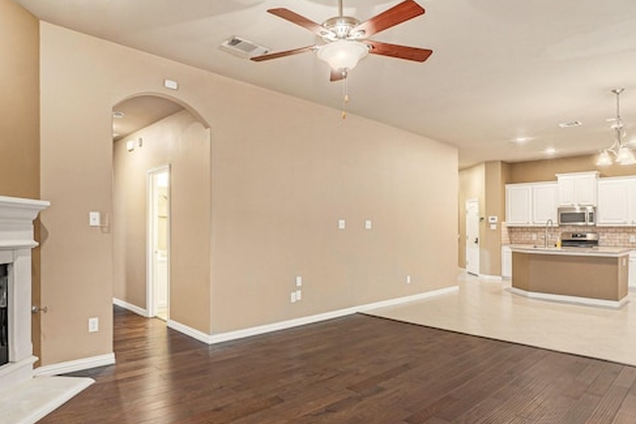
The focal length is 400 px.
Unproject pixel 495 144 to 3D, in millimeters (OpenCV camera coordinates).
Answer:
(3553, -1357, 8269)

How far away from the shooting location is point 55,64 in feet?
11.2

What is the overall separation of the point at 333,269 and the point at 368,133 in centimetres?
224

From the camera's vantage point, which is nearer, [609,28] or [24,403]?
[24,403]

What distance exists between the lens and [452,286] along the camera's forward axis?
330 inches

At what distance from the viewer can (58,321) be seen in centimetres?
339

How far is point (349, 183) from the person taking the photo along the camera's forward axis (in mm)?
6098

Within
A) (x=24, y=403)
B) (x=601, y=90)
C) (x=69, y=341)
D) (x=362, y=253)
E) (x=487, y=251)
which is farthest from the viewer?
(x=487, y=251)

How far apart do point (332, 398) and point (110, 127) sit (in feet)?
10.1

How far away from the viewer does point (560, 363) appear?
12.9 feet

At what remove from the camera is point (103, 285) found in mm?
3640

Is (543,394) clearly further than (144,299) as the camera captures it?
No

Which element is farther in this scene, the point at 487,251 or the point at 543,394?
the point at 487,251

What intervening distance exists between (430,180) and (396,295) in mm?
2350

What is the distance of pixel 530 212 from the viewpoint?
10.1m

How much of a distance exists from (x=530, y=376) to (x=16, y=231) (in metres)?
4.37

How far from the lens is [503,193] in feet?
34.1

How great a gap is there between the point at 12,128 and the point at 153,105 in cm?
209

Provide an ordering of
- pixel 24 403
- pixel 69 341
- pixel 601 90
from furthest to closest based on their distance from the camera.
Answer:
pixel 601 90 → pixel 69 341 → pixel 24 403

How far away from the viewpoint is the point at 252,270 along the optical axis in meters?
4.80

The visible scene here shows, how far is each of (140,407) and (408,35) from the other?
12.0ft

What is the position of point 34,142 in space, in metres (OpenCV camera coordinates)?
(-2.35, -0.57, 3.28)

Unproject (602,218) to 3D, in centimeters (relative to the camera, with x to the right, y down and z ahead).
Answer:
(621, 15, 906)
